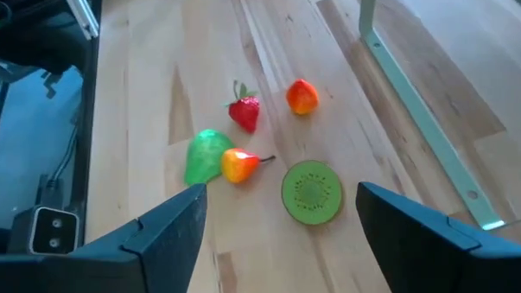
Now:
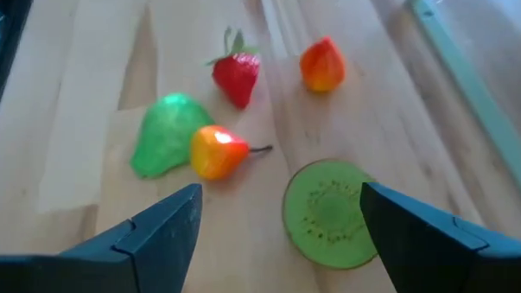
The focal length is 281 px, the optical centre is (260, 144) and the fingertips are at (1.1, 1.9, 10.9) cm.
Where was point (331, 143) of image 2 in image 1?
[313, 148]
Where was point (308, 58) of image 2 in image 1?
[291, 93]
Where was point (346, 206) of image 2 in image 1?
[317, 188]
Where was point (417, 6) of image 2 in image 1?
[368, 40]
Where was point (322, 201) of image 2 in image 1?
[304, 187]
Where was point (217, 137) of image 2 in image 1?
[237, 155]
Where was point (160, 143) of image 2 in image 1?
[201, 164]
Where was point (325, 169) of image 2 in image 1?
[304, 167]
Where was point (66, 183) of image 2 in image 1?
[143, 197]
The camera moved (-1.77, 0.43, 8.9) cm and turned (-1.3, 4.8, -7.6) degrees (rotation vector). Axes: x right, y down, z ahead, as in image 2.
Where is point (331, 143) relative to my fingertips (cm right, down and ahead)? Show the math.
Match in image 1: (313, 148)
Lens distortion: small
Without the rotation = (313, 148) rotated by (1.3, -4.8, 7.6) degrees = (288, 147)
Shift in x = 288 − 331 = -43 px
Pixels from centre = 288 − 260 = 28 px
Depth = (focal length × move right − pixels from centre × move ahead) / shift = (281 × (-1.77) − 28 × 8.9) / (-43) = (-497.37 − 249.2) / (-43) = -746.57 / (-43) = 17.4 cm
Right of the camera = (x − centre x) × depth / focal length = (331 − 260) × 17.4 / 281 = 4.4 cm
Down from the camera = (y − centre y) × depth / focal length = (143 − 144) × 17.4 / 281 = -0.1 cm
From the fingertips = (right, down, depth) − fingertips = (4.4, -0.1, 17.4) − (1.1, 1.9, 10.9) = (3.3, -2.0, 6.5) cm
Between the fingers? no
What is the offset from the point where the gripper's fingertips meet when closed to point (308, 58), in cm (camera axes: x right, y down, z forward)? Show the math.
Match in image 1: (291, 93)
Lens distortion: small
Without the rotation = (291, 93) rotated by (1.3, -4.8, 7.6) degrees = (274, 90)
Shift in x = 274 − 308 = -34 px
Pixels from centre = 274 − 260 = 14 px
Depth = (focal length × move right − pixels from centre × move ahead) / shift = (281 × (-1.77) − 14 × 8.9) / (-34) = (-497.37 − 124.6) / (-34) = -621.97 / (-34) = 18.3 cm
Right of the camera = (x − centre x) × depth / focal length = (308 − 260) × 18.3 / 281 = 3.1 cm
Down from the camera = (y − centre y) × depth / focal length = (58 − 144) × 18.3 / 281 = -5.6 cm
From the fingertips = (right, down, depth) − fingertips = (3.1, -5.6, 18.3) − (1.1, 1.9, 10.9) = (2.0, -7.5, 7.4) cm
Between the fingers? no
